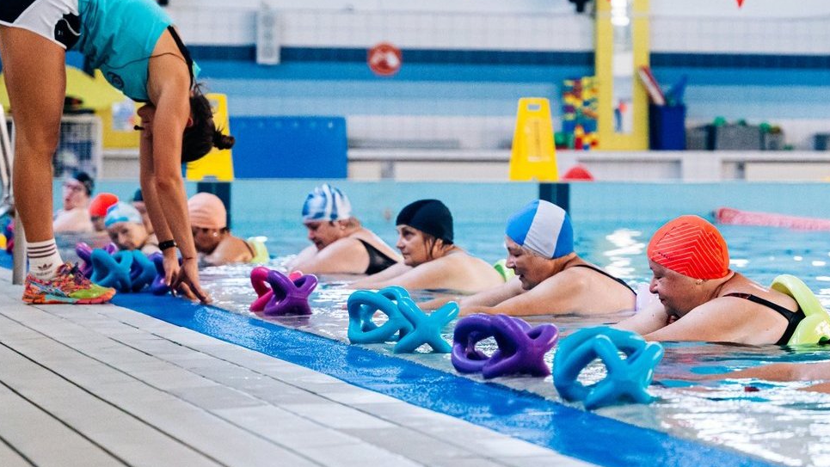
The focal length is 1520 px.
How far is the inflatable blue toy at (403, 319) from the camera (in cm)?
428.9
